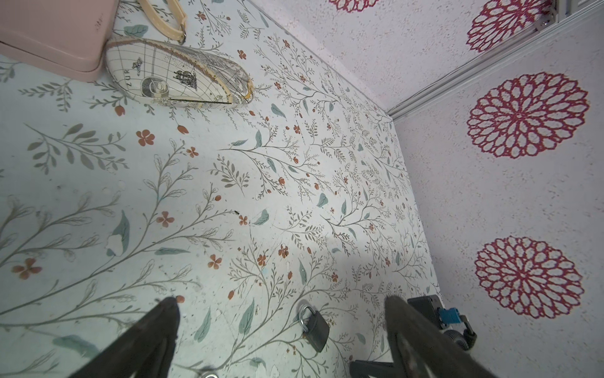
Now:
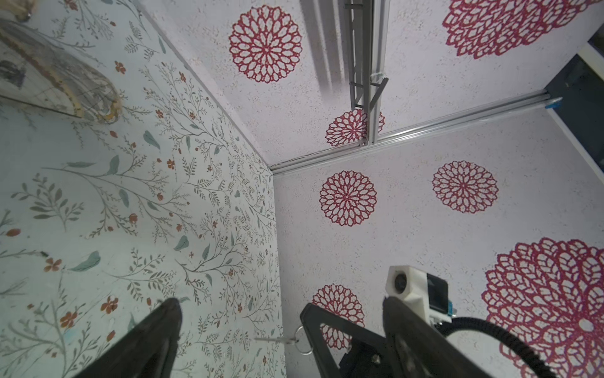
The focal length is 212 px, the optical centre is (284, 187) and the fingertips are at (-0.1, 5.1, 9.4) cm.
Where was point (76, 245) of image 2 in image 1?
[252, 205]
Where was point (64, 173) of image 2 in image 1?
[231, 151]
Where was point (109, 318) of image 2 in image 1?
[286, 262]
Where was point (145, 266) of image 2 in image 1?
[299, 220]
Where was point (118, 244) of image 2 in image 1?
[277, 203]
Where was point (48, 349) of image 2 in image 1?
[256, 280]
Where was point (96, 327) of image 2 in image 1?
[279, 268]
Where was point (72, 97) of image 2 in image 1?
[223, 86]
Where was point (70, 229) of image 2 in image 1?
[245, 193]
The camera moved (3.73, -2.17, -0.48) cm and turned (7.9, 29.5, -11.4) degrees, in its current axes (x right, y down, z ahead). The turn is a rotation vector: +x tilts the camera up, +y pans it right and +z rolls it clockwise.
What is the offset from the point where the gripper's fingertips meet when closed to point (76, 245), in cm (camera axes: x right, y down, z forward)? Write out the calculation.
Same point in image 1: (252, 205)
Lens distortion: small
Corrected for the turn = (252, 205) rotated by (-7.9, -29.5, 11.4) degrees = (108, 222)
Disparity in x = 108 - 76 = 32 px
Pixels from centre = 108 - 284 = -176 px
Depth = (focal length * move right - pixels from centre * move ahead) / disparity = (212 * 3.73 - (-176) * (-0.48)) / 32 = (790.76 - 84.48) / 32 = 706.28 / 32 = 22.1 cm
Right of the camera ≈ -21.8 cm
Down from the camera ≈ 5.7 cm
Offset = (right, down, depth) - fingertips = (-21.8, 5.7, 22.1) - (-0.1, 5.1, 9.4) = (-21.7, 0.6, 12.7) cm
Would the fingertips close on that exact spot? no
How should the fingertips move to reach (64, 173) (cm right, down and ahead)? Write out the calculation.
Same point in image 1: (231, 151)
Lens distortion: small
Corrected for the turn = (231, 151) rotated by (-7.9, -29.5, 11.4) degrees = (96, 149)
Disparity in x = 96 - 64 = 32 px
Pixels from centre = 96 - 284 = -188 px
Depth = (focal length * move right - pixels from centre * move ahead) / disparity = (212 * 3.73 - (-188) * (-0.48)) / 32 = (790.76 - 90.24) / 32 = 700.52 / 32 = 21.9 cm
Right of the camera ≈ -22.9 cm
Down from the camera ≈ -1.4 cm
Offset = (right, down, depth) - fingertips = (-22.9, -1.4, 21.9) - (-0.1, 5.1, 9.4) = (-22.8, -6.5, 12.5) cm
Would the fingertips close on that exact spot? no
